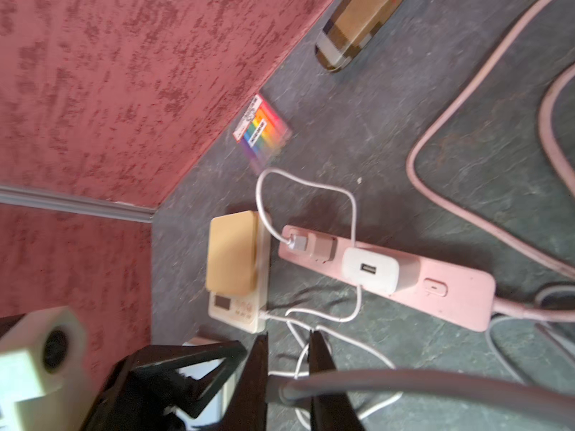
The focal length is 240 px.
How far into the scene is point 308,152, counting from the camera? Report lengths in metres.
0.372
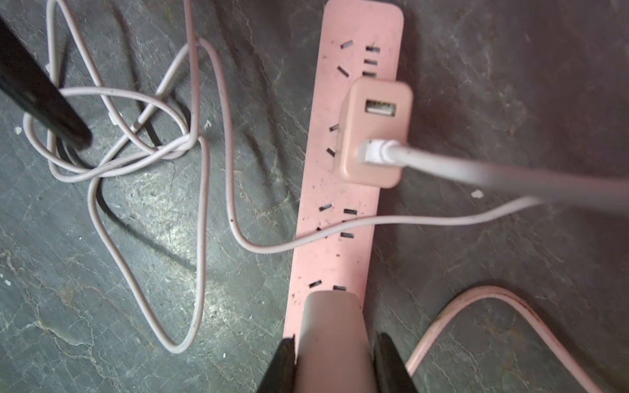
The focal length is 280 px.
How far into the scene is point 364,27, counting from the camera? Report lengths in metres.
0.154
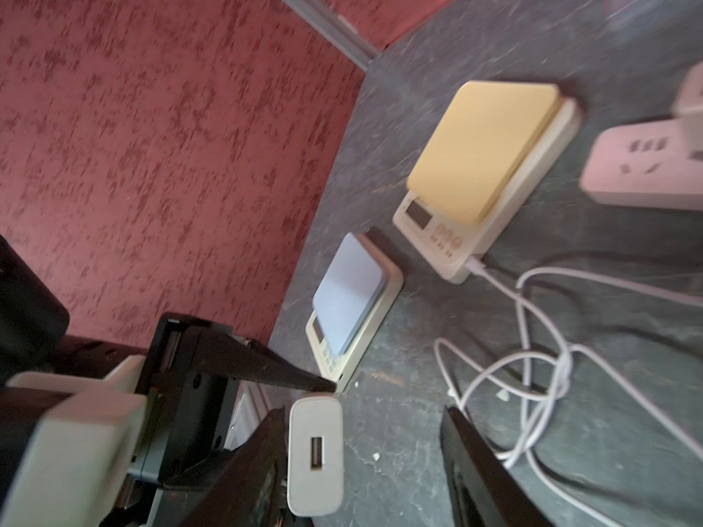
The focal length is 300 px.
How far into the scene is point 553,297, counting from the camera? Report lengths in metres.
0.221
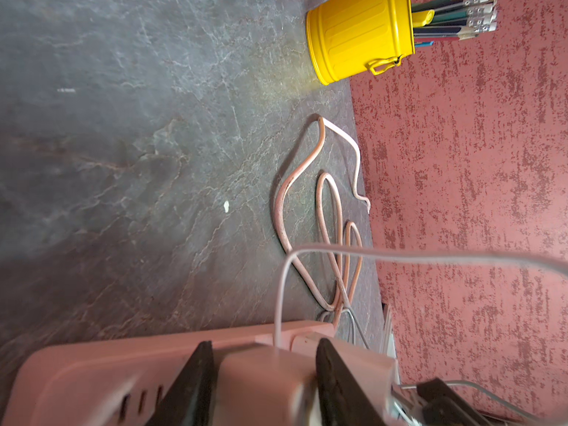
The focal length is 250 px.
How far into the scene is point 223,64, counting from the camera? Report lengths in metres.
0.176
